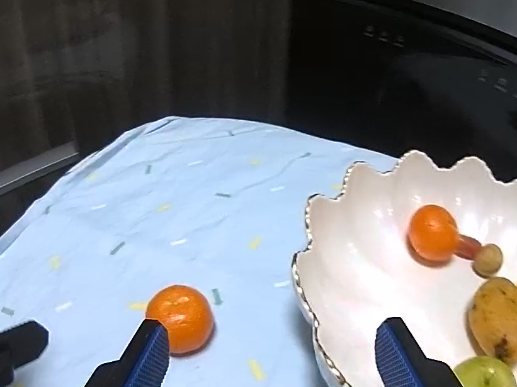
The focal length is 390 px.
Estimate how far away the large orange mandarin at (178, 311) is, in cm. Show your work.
Real size ≈ 4.5 cm
Edge pixels: (163, 289), (202, 346)
Size in pixels = √((202 - 163)² + (346 - 289)²) = 69 px
Distance from the camera = focal length · real size / size in pixels = 390 · 4.5 / 69 = 25.4 cm
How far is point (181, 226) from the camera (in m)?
0.336
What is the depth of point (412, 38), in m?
0.467
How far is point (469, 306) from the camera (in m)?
0.273
